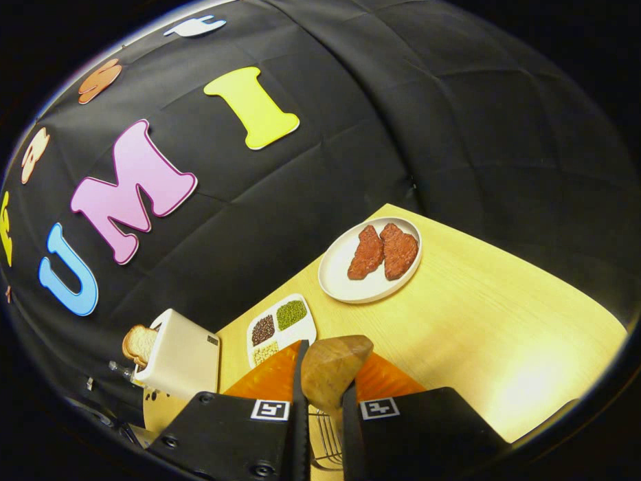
[request] As seen in the photo, which lies farther from the camera: the spot at pixel [336, 378] or the plate located at [338, 278]?
[reply] the plate located at [338, 278]
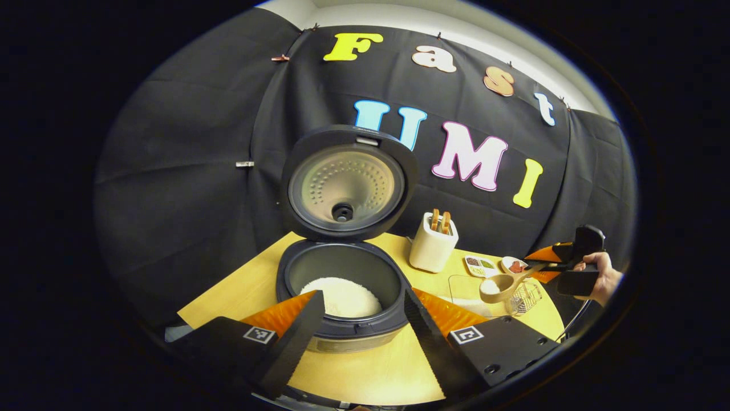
[request] As seen in the photo, which lies farther from the camera: the toaster located at [432, 249] or the spot at pixel [293, 196]?
[reply] the toaster located at [432, 249]
